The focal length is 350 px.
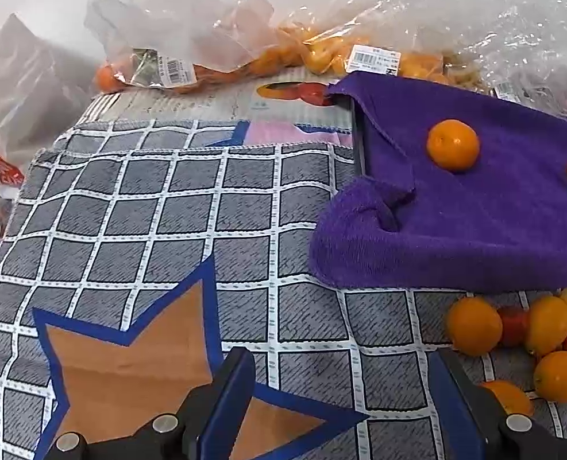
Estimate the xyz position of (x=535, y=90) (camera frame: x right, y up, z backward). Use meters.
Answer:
(0.281, 0.173, -0.313)

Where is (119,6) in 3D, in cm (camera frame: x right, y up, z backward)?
(-12.3, 16.0, -19.7)

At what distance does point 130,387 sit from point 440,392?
0.150 meters

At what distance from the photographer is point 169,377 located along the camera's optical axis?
165mm

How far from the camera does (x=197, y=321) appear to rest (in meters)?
0.185

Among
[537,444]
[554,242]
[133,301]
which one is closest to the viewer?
[537,444]

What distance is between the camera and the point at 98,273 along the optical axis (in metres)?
0.207

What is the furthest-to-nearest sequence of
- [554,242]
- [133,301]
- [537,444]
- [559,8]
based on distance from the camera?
[559,8], [554,242], [133,301], [537,444]

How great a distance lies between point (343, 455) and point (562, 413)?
0.140 metres

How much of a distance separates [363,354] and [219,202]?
13.9 centimetres

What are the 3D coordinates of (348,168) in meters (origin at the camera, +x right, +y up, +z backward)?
(0.049, 0.048, -0.269)

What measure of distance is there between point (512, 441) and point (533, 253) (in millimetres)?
161

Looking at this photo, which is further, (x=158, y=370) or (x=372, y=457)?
(x=158, y=370)

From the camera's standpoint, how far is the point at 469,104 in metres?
0.304

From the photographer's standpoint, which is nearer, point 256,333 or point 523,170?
point 256,333

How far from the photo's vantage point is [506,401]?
0.129 metres

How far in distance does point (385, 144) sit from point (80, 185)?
24.9 cm

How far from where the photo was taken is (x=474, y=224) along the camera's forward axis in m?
0.229

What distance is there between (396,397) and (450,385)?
0.282 ft

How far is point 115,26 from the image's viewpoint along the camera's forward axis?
0.675 ft

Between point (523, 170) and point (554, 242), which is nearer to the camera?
point (554, 242)

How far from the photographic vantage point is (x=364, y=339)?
0.183 m

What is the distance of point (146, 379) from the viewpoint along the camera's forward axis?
0.164m
